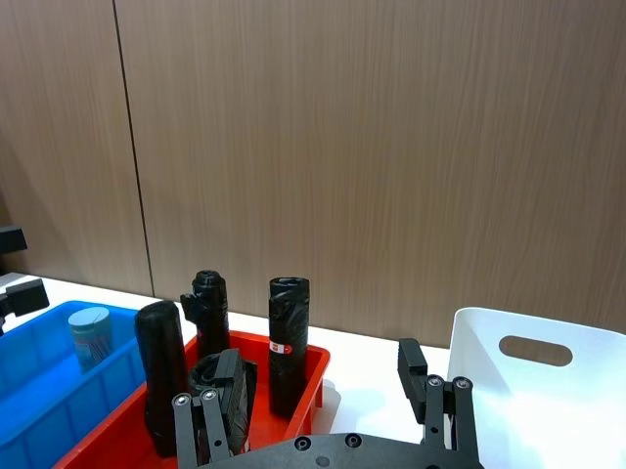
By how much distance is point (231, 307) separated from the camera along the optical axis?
698mm

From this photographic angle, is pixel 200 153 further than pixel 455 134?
Yes

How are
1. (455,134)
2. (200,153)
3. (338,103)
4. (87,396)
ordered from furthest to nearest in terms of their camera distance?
(200,153) > (338,103) > (455,134) > (87,396)

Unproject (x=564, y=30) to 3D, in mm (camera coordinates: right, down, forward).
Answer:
(288, -232, 433)

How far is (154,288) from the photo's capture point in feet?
2.431

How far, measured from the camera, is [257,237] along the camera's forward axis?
0.639 meters

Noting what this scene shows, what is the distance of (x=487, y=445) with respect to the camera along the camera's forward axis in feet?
1.378

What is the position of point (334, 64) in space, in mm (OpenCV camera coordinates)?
(31, -232, 522)

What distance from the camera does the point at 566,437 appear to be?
42.6 cm

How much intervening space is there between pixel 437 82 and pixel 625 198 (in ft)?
0.877

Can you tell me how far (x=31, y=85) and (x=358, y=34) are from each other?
58.4 cm

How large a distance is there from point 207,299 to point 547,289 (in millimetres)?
448

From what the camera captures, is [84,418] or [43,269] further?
[43,269]

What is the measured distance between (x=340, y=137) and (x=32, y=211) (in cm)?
65.0

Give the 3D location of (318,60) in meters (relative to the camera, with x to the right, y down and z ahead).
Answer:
(0.010, -0.241, 0.526)

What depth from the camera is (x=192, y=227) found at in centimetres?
67.3

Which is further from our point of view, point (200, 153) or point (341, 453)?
point (200, 153)

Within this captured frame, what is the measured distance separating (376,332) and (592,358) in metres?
0.287

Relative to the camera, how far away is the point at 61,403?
38.2cm

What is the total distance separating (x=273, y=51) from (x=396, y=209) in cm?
28.5

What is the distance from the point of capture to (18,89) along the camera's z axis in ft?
2.254

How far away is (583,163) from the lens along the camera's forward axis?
0.465m

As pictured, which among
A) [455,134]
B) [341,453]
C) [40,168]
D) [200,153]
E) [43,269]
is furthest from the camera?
[43,269]
